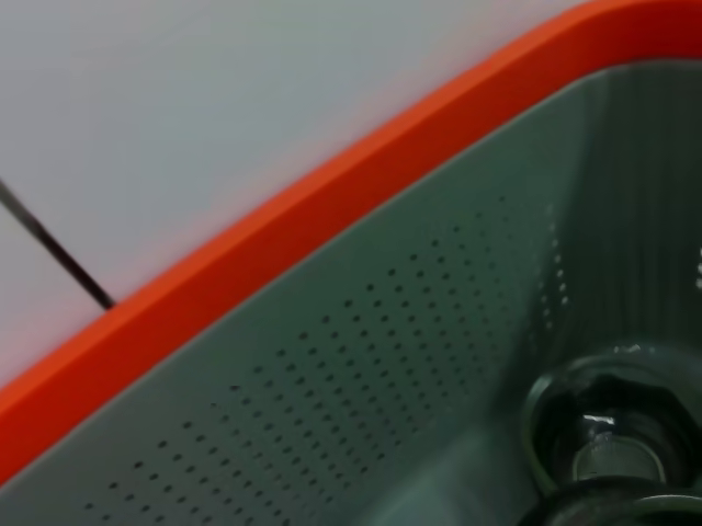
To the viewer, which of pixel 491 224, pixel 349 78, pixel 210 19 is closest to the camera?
pixel 210 19

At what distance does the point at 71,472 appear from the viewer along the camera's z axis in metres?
0.222

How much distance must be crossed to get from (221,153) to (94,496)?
127 mm

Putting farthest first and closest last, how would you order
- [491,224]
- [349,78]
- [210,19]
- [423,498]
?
[423,498] → [491,224] → [349,78] → [210,19]

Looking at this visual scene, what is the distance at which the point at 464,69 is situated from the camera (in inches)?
9.46

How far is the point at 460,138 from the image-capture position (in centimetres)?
23.6

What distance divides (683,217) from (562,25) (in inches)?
3.91

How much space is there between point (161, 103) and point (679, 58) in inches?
6.88

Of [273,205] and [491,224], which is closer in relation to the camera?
[273,205]

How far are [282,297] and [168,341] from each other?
41 mm

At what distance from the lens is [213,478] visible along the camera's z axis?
0.860ft

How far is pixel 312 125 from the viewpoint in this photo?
219 mm

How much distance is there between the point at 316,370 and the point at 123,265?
89 millimetres

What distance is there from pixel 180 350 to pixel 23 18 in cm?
10.8

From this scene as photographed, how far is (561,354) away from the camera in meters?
0.347

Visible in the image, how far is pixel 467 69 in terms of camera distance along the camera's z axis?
0.789 ft

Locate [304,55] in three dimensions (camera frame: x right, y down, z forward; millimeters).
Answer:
(-12, -65, 204)

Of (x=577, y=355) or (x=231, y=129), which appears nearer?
(x=231, y=129)

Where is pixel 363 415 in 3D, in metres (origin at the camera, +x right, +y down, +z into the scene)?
(0.009, 0.066, 0.295)

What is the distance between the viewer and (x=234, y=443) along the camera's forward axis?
0.846 feet

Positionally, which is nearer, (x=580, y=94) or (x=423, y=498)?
(x=580, y=94)

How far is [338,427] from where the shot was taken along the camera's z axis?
0.291m

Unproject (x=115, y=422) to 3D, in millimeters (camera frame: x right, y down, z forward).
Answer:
(-75, 51, 221)
